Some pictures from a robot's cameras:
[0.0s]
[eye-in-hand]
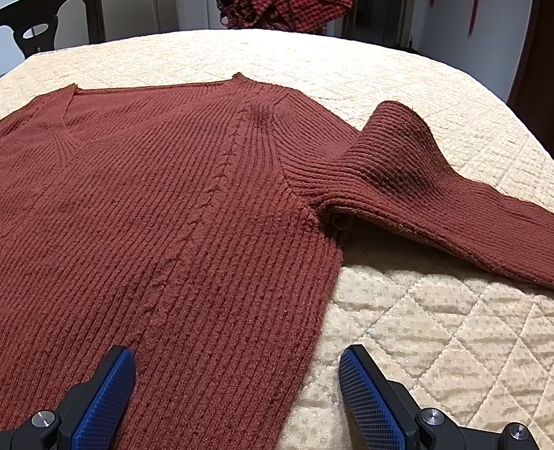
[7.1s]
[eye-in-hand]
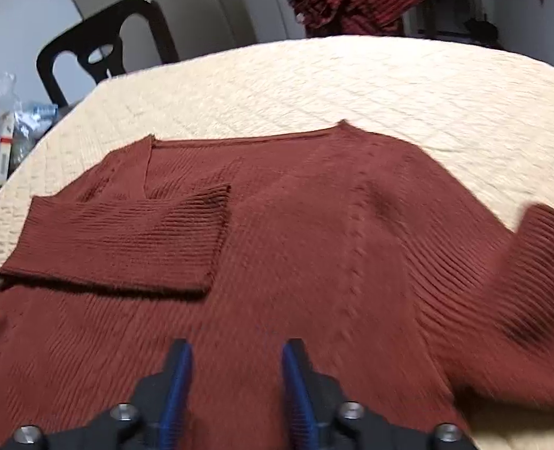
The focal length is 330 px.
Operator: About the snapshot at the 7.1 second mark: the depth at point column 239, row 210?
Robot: 20.3 centimetres
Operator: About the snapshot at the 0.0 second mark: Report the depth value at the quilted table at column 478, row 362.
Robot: 11.0 centimetres
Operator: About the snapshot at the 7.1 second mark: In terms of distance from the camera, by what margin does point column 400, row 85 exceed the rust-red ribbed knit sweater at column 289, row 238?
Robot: 11.6 centimetres
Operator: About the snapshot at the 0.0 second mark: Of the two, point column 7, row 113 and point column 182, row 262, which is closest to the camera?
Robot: point column 182, row 262
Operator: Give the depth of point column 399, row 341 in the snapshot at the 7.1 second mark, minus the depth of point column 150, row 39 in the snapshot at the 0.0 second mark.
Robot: -34.2 centimetres
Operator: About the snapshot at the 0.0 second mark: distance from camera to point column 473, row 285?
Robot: 13.8 centimetres
